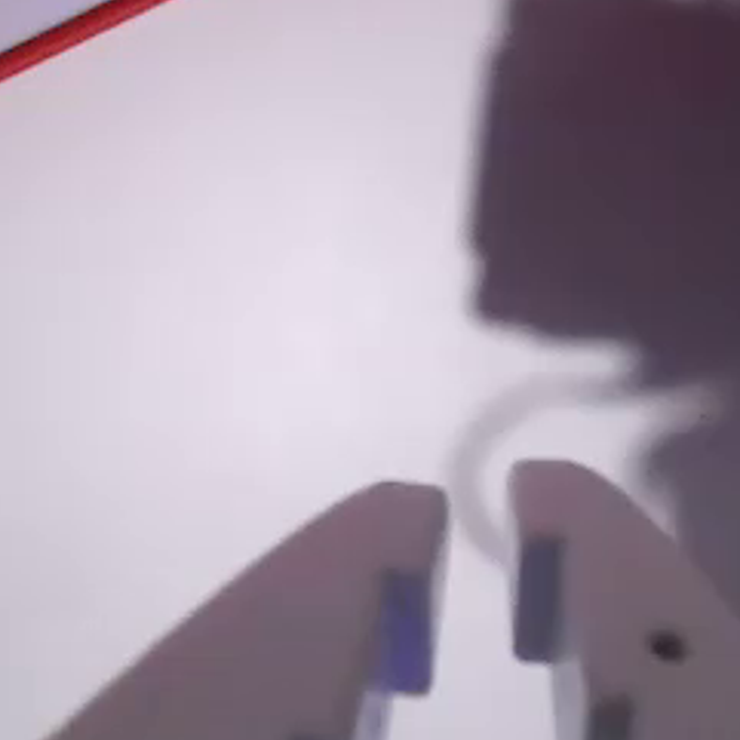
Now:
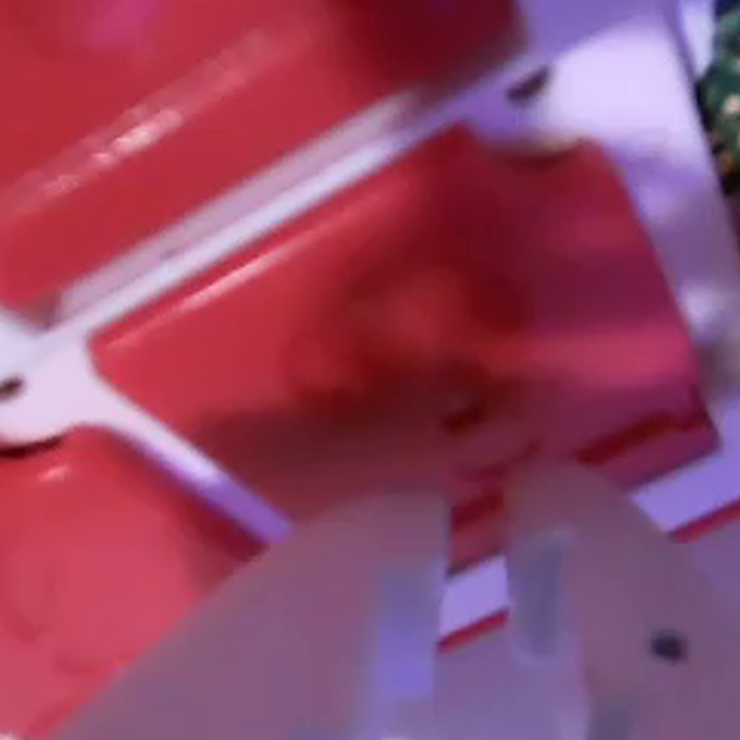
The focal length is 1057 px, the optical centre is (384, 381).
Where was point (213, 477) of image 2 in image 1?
out of view
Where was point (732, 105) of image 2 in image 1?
out of view
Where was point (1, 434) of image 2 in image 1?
out of view
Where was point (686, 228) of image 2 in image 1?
out of view
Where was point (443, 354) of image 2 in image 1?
out of view
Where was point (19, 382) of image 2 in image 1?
out of view
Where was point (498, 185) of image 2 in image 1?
out of view
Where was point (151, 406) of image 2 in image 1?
out of view
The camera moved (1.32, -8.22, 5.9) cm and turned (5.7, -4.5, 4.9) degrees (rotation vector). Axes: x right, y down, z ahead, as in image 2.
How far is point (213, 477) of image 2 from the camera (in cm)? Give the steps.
In image 1: out of view, so can't triangulate
Estimated depth: about 6.5 cm
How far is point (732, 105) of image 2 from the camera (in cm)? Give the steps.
In image 1: out of view, so can't triangulate
Estimated depth: about 6.2 cm
